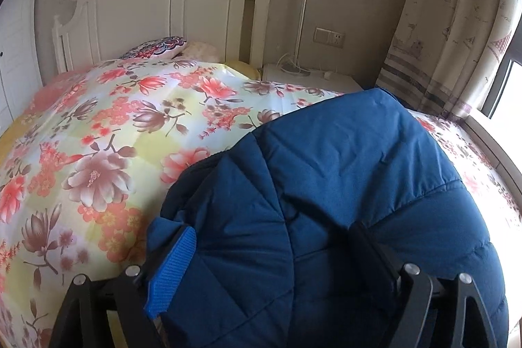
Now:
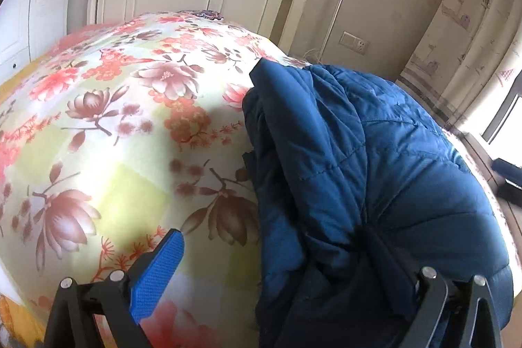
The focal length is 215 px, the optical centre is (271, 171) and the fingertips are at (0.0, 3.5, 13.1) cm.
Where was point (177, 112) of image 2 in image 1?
[108, 227]
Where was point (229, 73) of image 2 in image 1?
[168, 140]
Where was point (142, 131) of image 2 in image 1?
[80, 263]
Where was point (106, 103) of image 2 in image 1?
[47, 231]
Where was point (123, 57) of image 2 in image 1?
[57, 157]
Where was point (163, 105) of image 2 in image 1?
[93, 223]
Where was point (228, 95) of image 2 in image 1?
[167, 174]
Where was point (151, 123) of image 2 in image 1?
[86, 251]
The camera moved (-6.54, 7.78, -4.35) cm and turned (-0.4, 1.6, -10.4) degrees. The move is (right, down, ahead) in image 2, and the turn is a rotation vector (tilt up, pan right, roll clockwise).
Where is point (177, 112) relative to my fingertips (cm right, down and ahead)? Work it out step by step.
In image 1: (108, 227)
Lens distortion: too large to triangulate
Depth by eye ≈ 18.5 cm
Right of the camera ≈ -9.0 cm
Down from the camera ≈ -5.6 cm
From the fingertips = (right, down, depth) - fingertips = (-9.0, -5.6, 18.5) - (0.0, 3.5, 13.1) = (-9.0, -9.1, 5.4) cm
Between the fingers? no
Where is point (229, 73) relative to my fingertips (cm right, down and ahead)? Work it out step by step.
In image 1: (168, 140)
Lens distortion: too large to triangulate
Depth by eye ≈ 28.2 cm
Right of the camera ≈ -6.0 cm
Down from the camera ≈ -14.1 cm
From the fingertips = (right, down, depth) - fingertips = (-6.0, -14.1, 28.2) - (0.0, 3.5, 13.1) = (-6.0, -17.6, 15.1) cm
Between the fingers? no
